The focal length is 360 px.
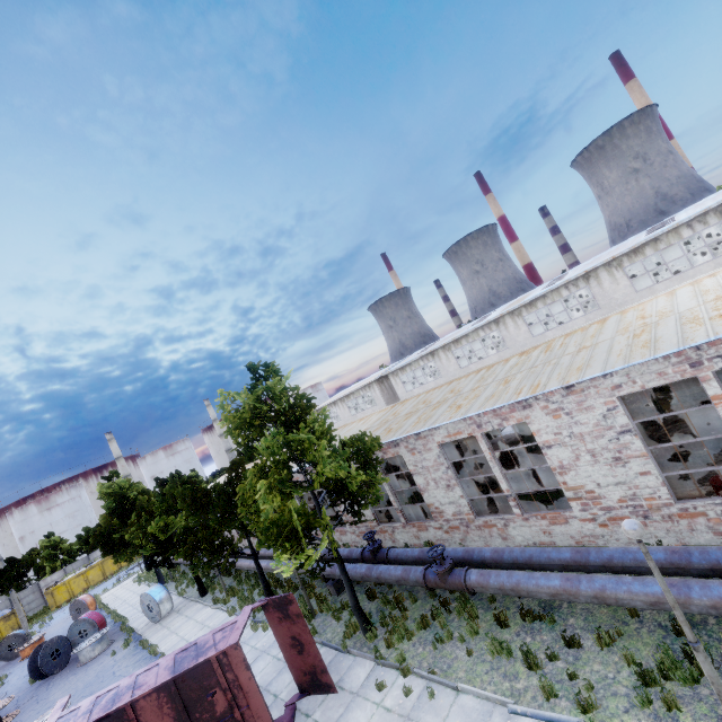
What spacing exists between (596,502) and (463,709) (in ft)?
21.3

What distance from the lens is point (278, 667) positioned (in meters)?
12.9

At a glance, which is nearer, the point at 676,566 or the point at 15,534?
the point at 676,566

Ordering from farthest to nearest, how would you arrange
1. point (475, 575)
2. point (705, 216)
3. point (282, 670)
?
point (705, 216) → point (282, 670) → point (475, 575)

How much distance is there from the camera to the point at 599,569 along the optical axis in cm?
887

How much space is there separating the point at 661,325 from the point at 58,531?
102 m

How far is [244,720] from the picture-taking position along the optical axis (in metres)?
9.09

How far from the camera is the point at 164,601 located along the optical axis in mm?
23125

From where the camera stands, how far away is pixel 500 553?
35.6 feet

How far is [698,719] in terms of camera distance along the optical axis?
6082mm

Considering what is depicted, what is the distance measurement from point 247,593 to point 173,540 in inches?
248

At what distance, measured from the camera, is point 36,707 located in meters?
19.4

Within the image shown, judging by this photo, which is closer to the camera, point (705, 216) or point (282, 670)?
point (282, 670)

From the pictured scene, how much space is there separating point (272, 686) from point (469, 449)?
11.5 metres

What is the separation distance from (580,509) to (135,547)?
2494cm

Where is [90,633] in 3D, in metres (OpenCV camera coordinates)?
(-18.61, 18.76, 24.86)

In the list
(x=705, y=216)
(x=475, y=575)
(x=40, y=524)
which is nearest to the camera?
(x=475, y=575)

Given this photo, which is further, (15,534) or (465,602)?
(15,534)

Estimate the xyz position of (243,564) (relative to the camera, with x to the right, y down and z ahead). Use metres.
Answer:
(-7.25, 12.52, 22.20)

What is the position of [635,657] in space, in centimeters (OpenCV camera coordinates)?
(570, 615, 750)

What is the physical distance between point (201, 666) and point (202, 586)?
17579 millimetres

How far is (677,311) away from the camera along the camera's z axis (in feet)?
35.0

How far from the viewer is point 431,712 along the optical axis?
8469 millimetres
